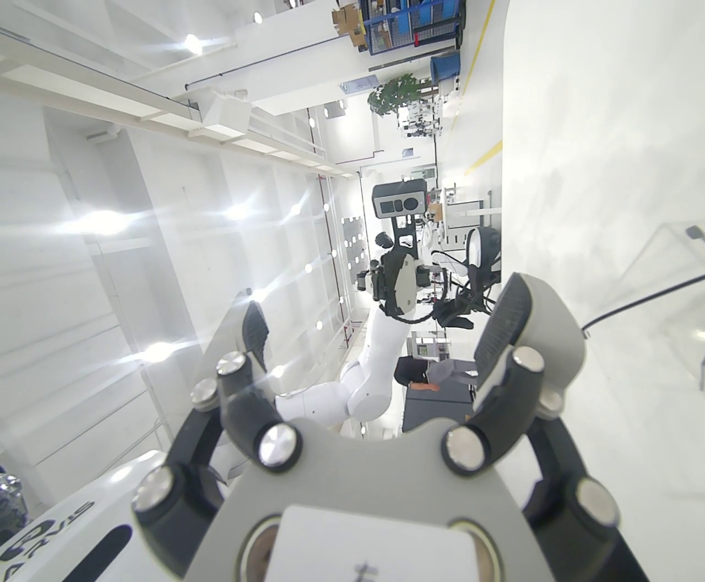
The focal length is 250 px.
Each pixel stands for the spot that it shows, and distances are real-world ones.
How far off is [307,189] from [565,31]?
749.2 cm

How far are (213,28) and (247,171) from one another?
99.85 inches

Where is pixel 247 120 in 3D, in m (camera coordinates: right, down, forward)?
(-2.508, -3.016, 4.864)

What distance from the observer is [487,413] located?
0.07 m

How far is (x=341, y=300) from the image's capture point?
772.3 cm

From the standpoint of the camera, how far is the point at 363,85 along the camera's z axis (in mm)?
4836

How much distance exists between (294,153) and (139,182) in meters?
3.13

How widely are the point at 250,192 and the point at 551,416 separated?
6.58 meters

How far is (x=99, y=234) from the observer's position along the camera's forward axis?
371.1 cm

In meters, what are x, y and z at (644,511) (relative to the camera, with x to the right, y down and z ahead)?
(0.193, 0.171, 0.172)

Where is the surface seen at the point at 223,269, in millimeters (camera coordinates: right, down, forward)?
(-3054, -51, 4976)

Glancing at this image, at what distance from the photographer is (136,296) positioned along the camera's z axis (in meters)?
3.98

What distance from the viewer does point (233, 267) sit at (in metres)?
5.16

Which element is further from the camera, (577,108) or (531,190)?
(531,190)

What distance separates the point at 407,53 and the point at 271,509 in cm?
567.0

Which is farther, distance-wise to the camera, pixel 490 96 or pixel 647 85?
pixel 490 96

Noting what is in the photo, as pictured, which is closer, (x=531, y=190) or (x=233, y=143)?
(x=531, y=190)

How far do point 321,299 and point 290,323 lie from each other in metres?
1.24

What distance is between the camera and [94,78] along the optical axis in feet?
10.64

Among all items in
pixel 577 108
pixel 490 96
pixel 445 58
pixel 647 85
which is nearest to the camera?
pixel 647 85

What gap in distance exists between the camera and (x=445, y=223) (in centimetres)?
271.6

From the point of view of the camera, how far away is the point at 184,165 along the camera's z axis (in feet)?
15.17

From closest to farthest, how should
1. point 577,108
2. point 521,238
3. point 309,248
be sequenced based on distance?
1. point 577,108
2. point 521,238
3. point 309,248
